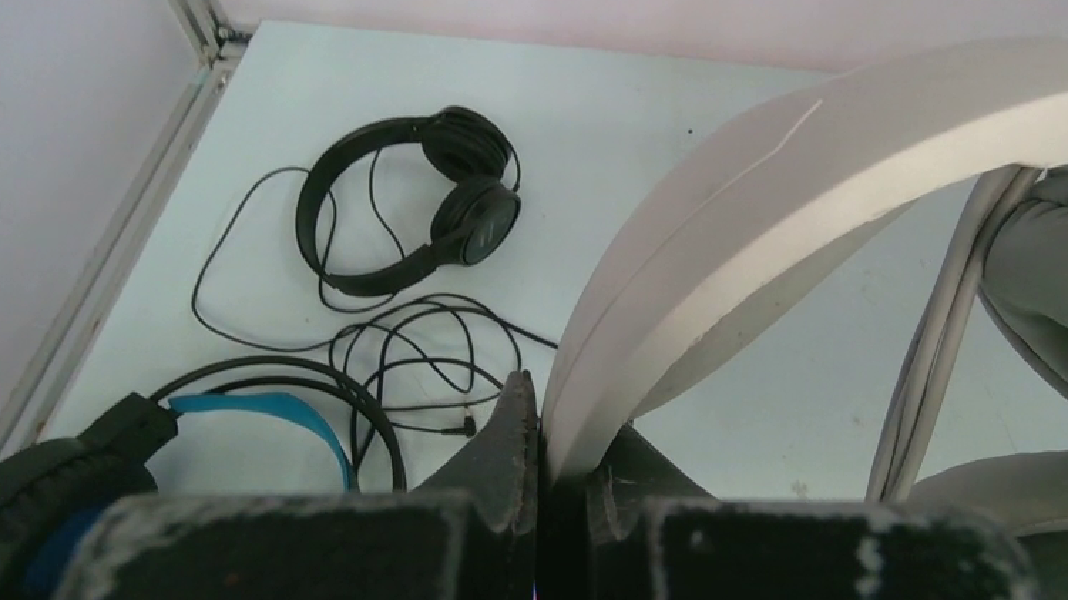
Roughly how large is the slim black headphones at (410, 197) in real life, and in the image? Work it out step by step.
Actual size ≈ 17.0 cm
Endpoints: (297, 239), (507, 163)
Size in pixels = √((507 − 297)² + (239 − 163)²) = 223 px
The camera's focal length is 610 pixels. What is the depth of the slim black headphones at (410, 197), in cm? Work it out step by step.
Distance = focal length × actual size / size in pixels = 610 × 17.0 / 223 = 46.5 cm
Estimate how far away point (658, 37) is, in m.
0.61
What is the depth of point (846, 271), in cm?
49.9
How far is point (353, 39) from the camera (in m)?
0.60
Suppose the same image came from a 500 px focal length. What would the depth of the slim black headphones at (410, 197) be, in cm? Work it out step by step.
Distance = focal length × actual size / size in pixels = 500 × 17.0 / 223 = 38.1 cm
